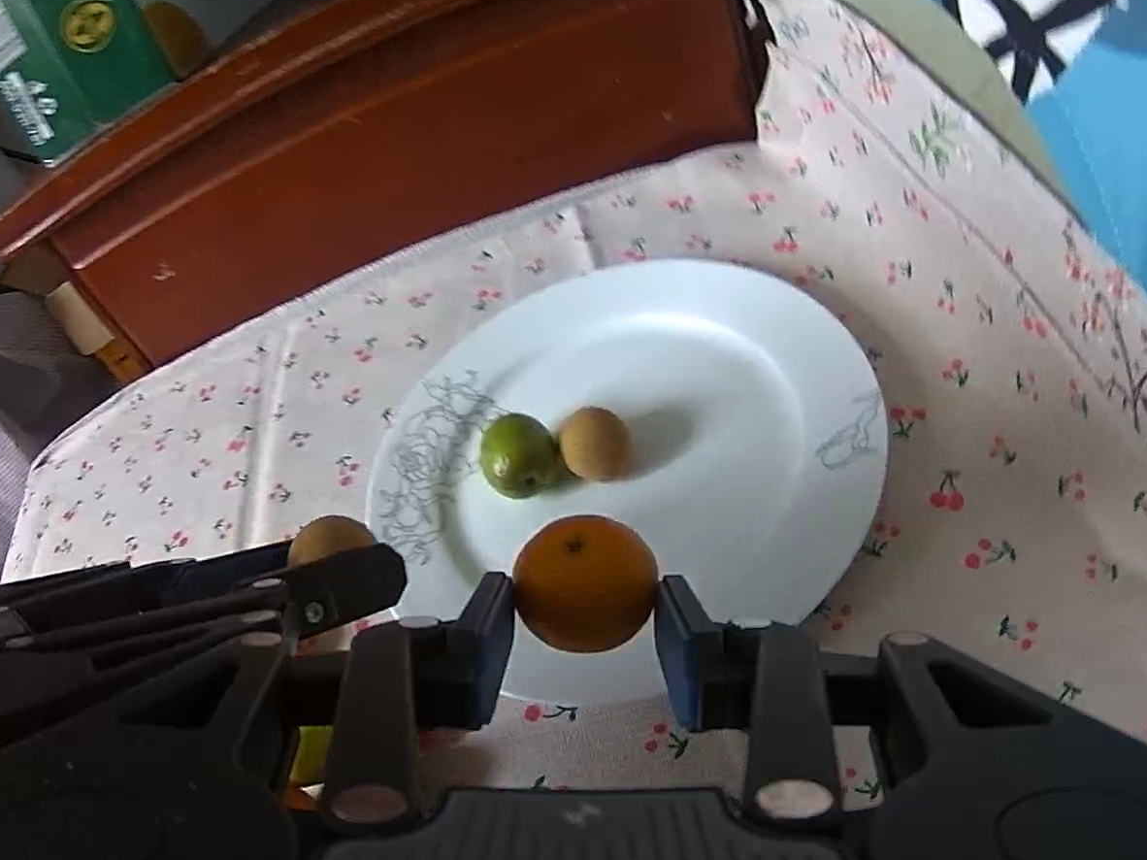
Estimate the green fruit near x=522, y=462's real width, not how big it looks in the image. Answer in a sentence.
From the image, the width of the green fruit near x=522, y=462 is estimated at 0.030m.
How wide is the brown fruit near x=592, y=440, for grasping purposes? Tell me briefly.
Measured across, the brown fruit near x=592, y=440 comes to 0.027m.
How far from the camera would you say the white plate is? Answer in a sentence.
Seen from the camera, the white plate lies at a depth of 0.276m.
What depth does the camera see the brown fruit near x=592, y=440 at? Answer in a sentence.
As far as I can tell, the brown fruit near x=592, y=440 is 0.261m from the camera.
